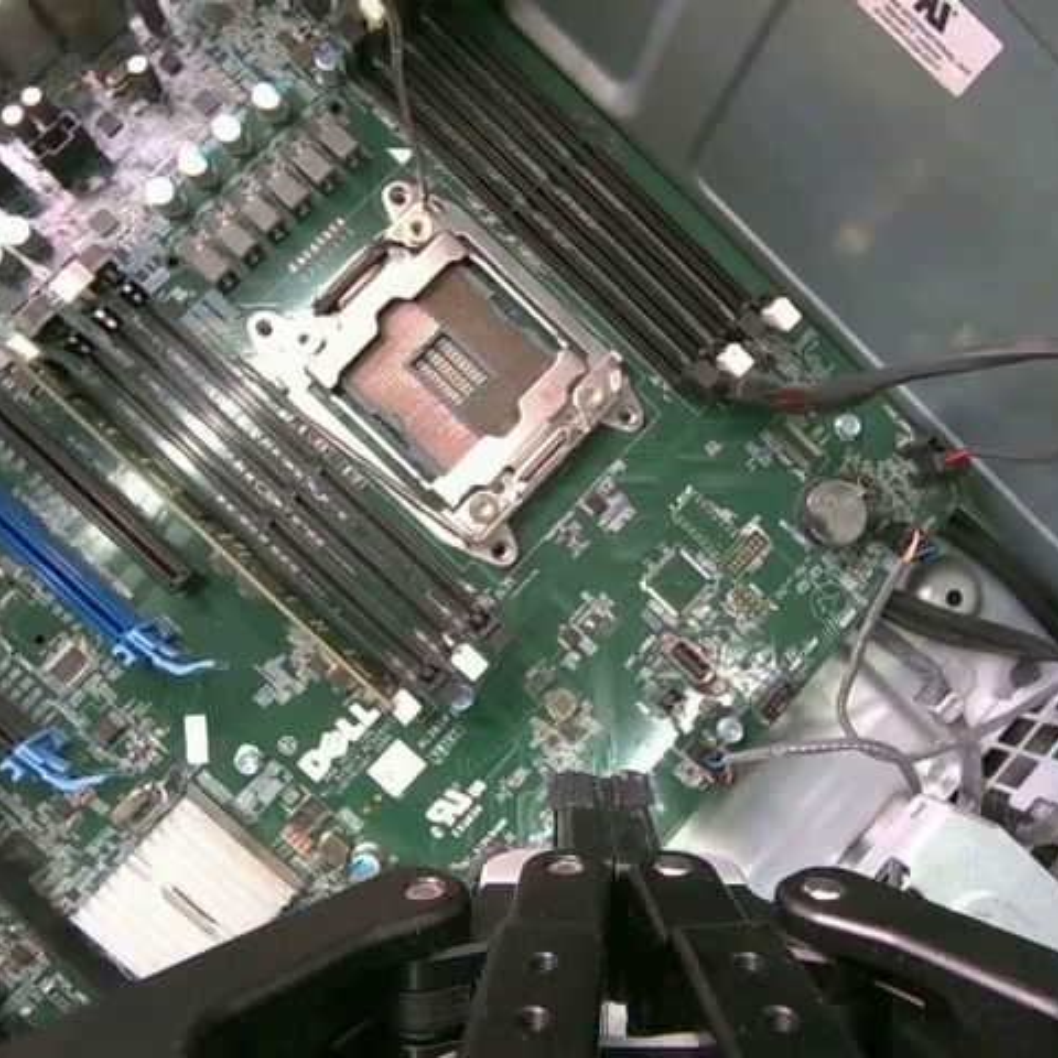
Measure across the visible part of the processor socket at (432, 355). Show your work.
Physical span ≈ 8.4 cm
Endpoints: (340, 271), (554, 468)
Apparent span = √((554 - 340)² + (468 - 271)²) = 291 px
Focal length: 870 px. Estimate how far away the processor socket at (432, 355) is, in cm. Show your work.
Distance = focal length · physical span / apparent span = 870 · 8.4 / 291 = 25.1 cm
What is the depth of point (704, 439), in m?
0.267
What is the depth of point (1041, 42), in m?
0.150
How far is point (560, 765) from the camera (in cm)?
25.7
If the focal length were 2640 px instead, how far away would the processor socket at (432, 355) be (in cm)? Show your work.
Distance = focal length · physical span / apparent span = 2640 · 8.4 / 291 = 76.2 cm
